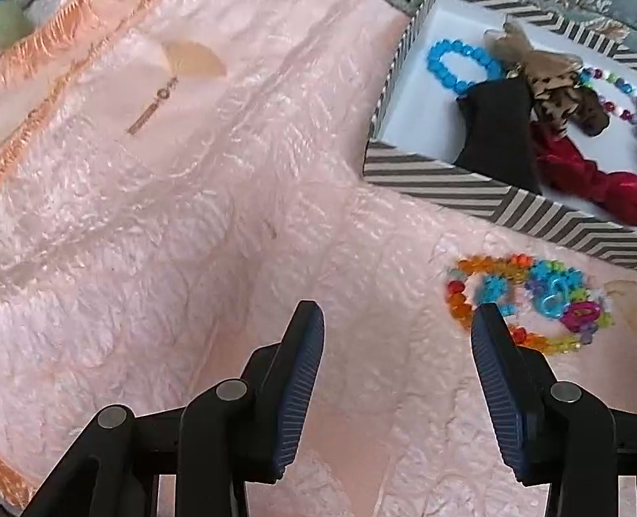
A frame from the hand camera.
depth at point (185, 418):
7 centimetres
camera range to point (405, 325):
19 centimetres
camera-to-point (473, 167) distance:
20 centimetres
